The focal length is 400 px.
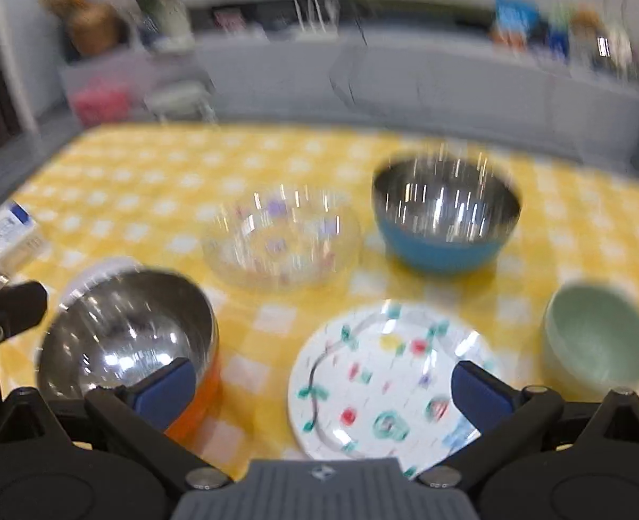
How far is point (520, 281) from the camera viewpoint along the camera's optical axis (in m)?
0.32

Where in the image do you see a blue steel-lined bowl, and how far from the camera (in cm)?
(446,224), 33.4 cm

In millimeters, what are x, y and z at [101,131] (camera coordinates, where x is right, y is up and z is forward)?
(-407, 242, 639)

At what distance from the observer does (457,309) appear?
11.97 inches

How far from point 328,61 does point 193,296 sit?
1.53m

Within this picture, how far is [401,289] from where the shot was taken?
1.063 feet

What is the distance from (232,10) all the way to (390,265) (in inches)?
74.75

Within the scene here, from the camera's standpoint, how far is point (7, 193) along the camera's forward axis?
136.0cm

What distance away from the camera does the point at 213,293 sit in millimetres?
329

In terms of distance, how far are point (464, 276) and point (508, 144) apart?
4.192ft

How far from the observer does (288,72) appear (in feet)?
5.20

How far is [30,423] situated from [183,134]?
57.6cm

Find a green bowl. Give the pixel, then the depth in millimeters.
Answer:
(597, 341), 246 millimeters

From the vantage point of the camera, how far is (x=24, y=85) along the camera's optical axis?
180.6 centimetres

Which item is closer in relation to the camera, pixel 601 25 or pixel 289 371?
pixel 289 371

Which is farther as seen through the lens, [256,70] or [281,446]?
[256,70]

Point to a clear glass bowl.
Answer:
[281,242]

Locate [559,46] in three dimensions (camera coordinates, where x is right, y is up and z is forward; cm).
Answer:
(103.5, 93.4, 131.1)

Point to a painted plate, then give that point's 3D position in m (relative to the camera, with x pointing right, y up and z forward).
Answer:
(384, 378), at (0.044, -0.079, 0.257)

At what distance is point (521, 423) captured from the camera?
0.07 metres

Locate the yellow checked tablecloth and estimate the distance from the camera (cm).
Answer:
[597, 240], 35.8 cm

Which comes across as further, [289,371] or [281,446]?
[289,371]
